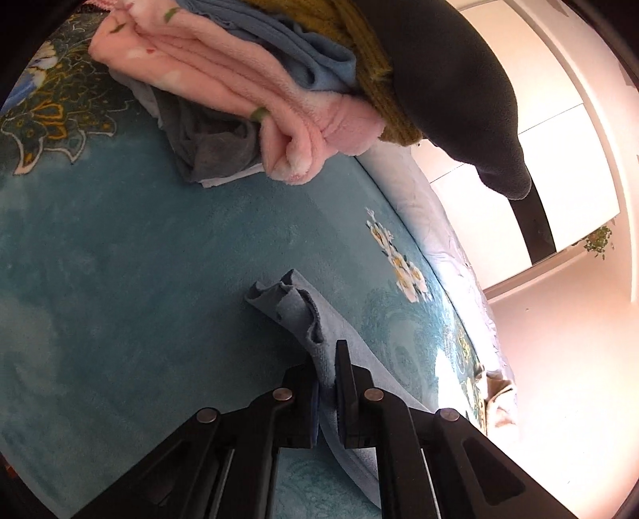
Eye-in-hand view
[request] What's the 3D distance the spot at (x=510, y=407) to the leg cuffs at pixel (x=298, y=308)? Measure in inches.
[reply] Around 36.1 in, point to point.
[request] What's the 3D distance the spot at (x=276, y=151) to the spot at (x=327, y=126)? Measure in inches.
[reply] Around 1.4 in, point to point.
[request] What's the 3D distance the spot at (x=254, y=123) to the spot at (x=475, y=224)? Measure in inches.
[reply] Around 75.9 in, point to point.
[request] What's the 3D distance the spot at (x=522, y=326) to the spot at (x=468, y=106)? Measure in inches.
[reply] Around 130.1 in, point to point.
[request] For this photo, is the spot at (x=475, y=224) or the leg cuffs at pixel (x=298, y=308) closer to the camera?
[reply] Going with the leg cuffs at pixel (x=298, y=308).
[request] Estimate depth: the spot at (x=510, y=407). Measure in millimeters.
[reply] Roughly 583 mm.
